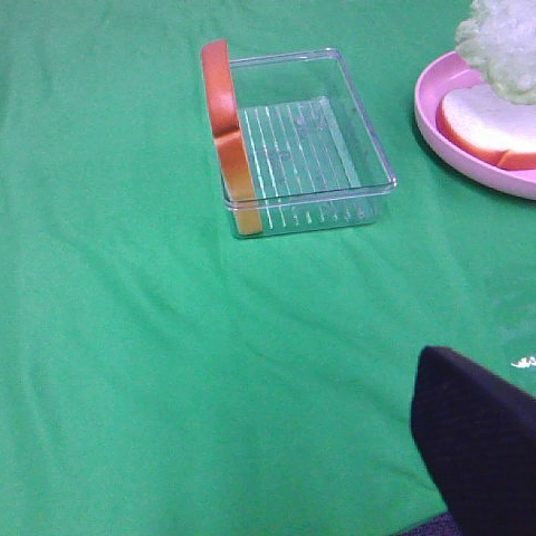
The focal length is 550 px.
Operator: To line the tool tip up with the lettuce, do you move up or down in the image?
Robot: up
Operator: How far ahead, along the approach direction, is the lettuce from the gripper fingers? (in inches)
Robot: 13.2 in
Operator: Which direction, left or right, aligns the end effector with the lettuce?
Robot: right
